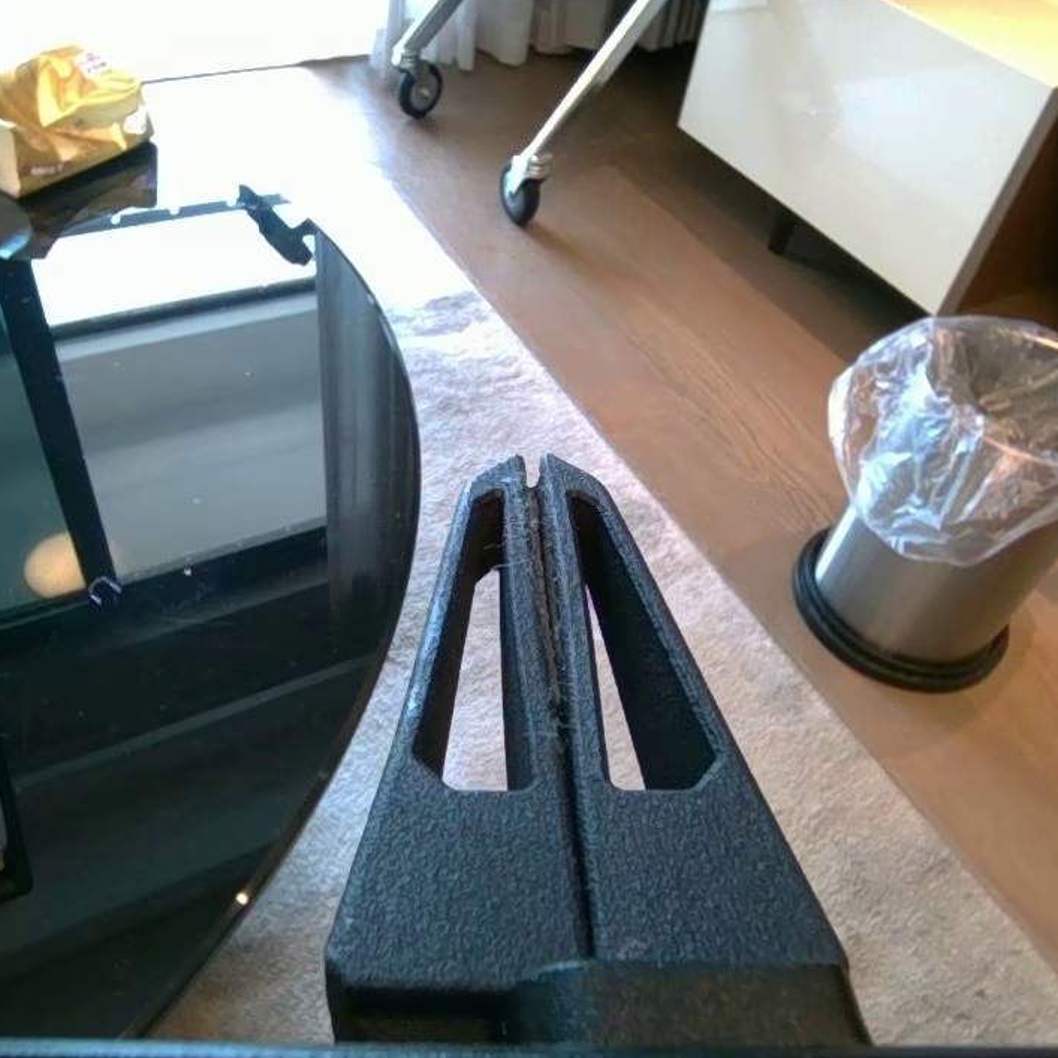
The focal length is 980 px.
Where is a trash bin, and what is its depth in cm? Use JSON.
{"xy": [1028, 455], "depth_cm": 79.6}
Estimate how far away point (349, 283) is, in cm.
64.2
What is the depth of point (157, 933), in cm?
36.1
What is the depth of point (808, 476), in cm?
124.8
